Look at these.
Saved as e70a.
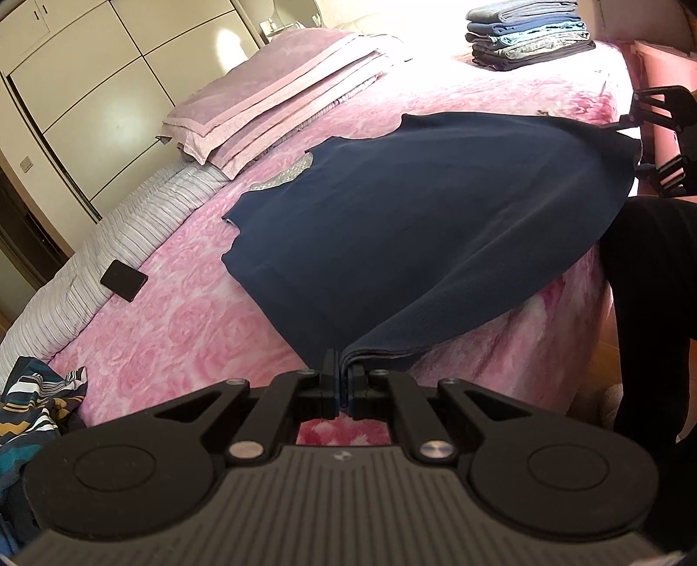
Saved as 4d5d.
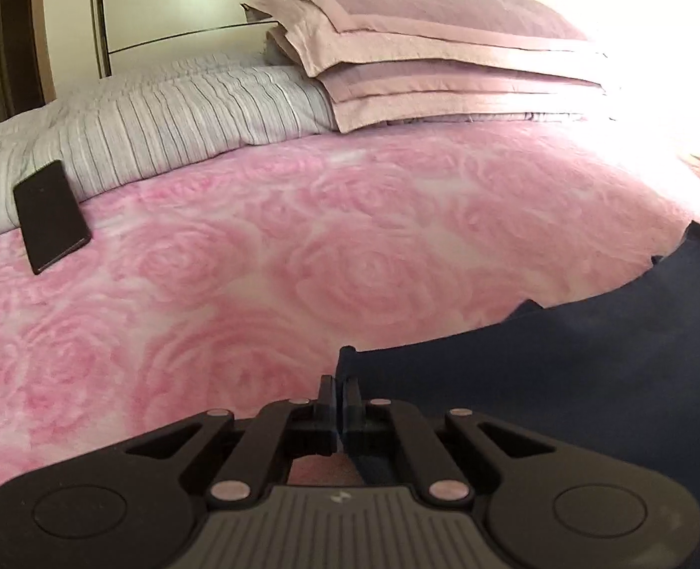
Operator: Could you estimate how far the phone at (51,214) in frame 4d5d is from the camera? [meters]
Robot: 0.300 m
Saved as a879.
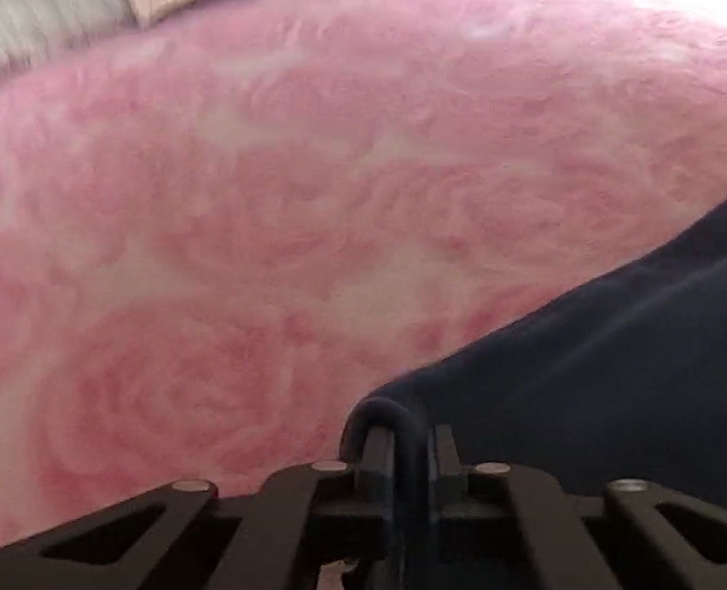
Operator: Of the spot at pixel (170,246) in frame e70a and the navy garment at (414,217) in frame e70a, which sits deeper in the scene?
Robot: the spot at pixel (170,246) in frame e70a
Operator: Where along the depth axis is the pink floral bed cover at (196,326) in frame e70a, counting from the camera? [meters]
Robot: 0.405 m
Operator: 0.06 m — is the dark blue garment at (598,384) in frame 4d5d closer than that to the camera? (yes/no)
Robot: no
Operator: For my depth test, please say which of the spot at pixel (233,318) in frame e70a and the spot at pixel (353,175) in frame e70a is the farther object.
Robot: the spot at pixel (353,175) in frame e70a
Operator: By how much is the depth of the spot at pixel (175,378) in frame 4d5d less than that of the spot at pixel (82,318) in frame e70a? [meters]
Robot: 0.451 m
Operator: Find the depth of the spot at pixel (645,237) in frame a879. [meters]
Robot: 0.267 m
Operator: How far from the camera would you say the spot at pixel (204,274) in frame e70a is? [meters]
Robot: 0.510 m
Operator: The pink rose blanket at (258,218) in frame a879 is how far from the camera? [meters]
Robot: 0.306 m
